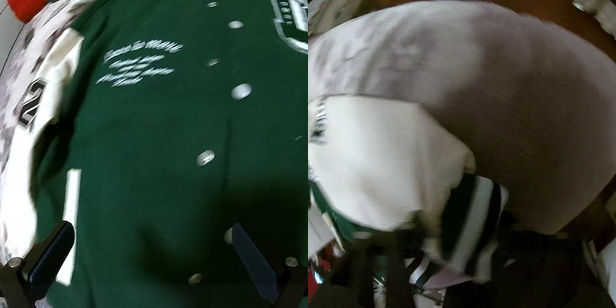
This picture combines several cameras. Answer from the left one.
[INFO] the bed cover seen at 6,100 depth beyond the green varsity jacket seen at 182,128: 35.3 cm.
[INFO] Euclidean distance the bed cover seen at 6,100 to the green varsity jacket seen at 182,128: 68.0 cm.
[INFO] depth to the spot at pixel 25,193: 24.7 cm.
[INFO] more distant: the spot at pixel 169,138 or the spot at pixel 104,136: The spot at pixel 104,136.
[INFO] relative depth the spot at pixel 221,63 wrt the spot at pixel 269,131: 3.0 cm.
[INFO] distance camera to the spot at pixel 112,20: 24.7 cm.
